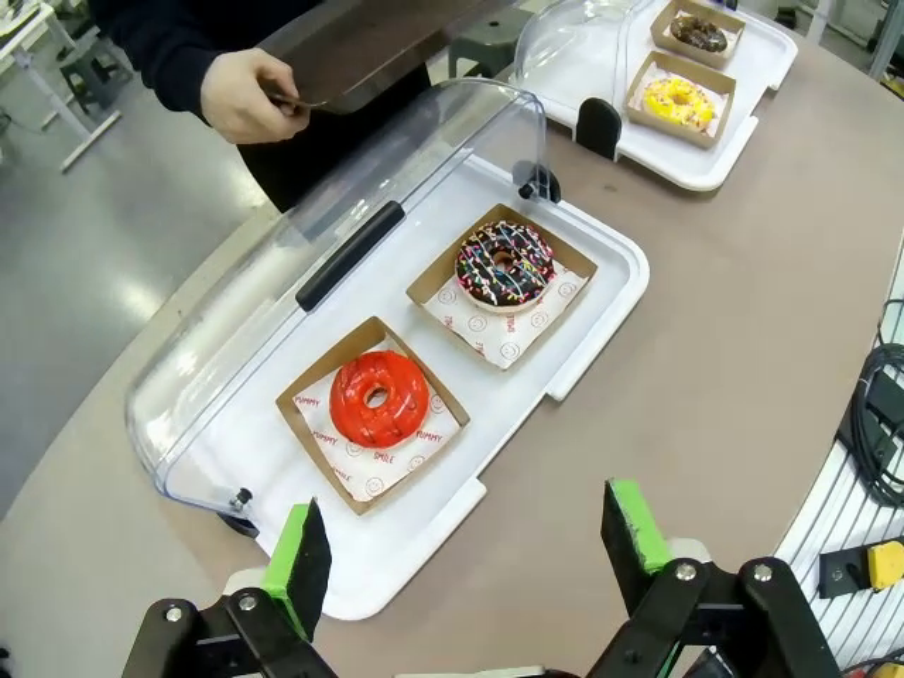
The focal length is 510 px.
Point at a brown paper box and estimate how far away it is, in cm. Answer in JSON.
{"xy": [372, 331], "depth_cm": 48.5}
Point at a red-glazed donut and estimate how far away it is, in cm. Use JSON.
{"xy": [384, 424], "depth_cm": 43.6}
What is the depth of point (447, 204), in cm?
55.4
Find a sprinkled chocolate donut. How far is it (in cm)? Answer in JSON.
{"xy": [503, 264], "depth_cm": 50.9}
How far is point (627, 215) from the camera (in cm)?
53.2
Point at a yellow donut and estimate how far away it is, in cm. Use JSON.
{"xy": [673, 99], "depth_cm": 55.5}
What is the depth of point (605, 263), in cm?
49.5
